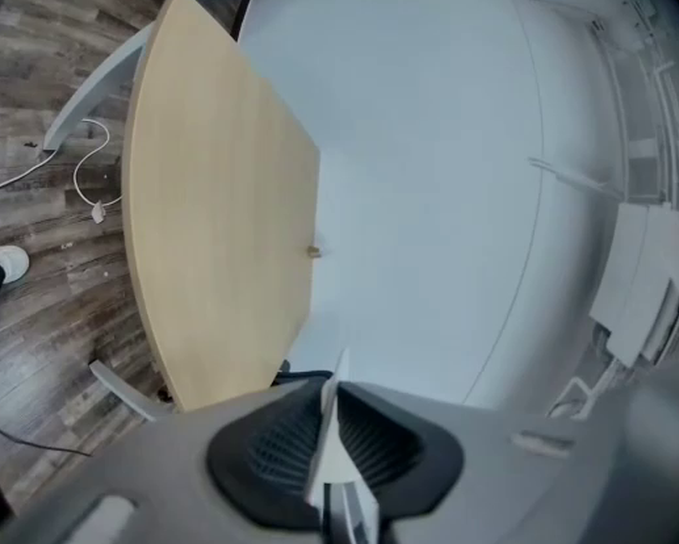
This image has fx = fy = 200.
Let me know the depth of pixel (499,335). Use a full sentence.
The camera is separated from pixel (499,335) by 1.24 m.
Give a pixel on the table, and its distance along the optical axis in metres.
(222,213), 0.36 m
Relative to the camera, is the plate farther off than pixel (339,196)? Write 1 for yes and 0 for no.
This image doesn't seem to have a plate in it.
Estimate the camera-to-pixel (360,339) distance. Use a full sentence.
Measured from the camera, pixel (360,339) is 1.31 m away.
